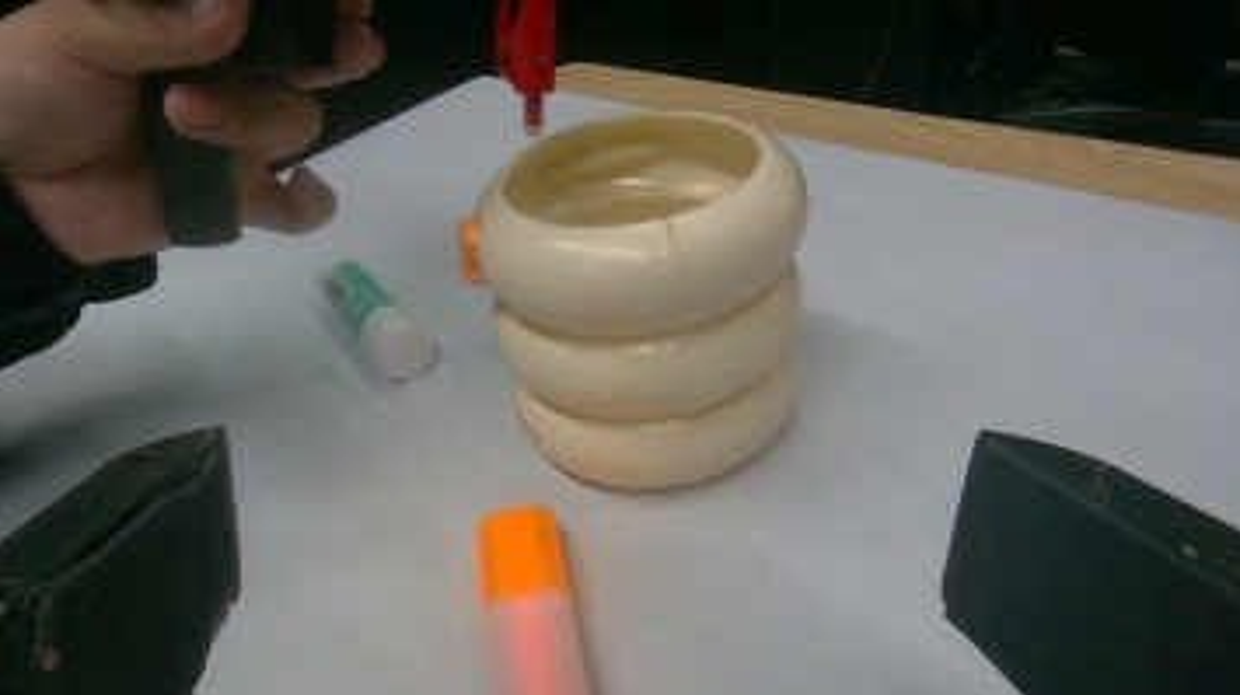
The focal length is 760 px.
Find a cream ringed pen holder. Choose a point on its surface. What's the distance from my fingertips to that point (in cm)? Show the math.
Where the fingertips would meet: at (572, 462), depth ≈ 11.2 cm
Cream ringed pen holder: at (633, 228), depth ≈ 19.9 cm
Ahead = object depth - fingertip depth = 19.9 - 11.2 = 8.7 cm
Right of the fingertips ≈ 2.3 cm
Down from the fingertips ≈ -5.6 cm
Straight-line distance = sqrt(ahead^2 + right^2 + down^2) = sqrt(8.7^2 + 2.3^2 + (-5.6)^2) = 10.6 cm
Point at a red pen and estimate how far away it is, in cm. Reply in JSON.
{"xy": [536, 64], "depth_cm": 20.6}
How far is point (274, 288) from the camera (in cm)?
42.9
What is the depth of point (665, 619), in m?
0.22
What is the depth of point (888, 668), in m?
0.20
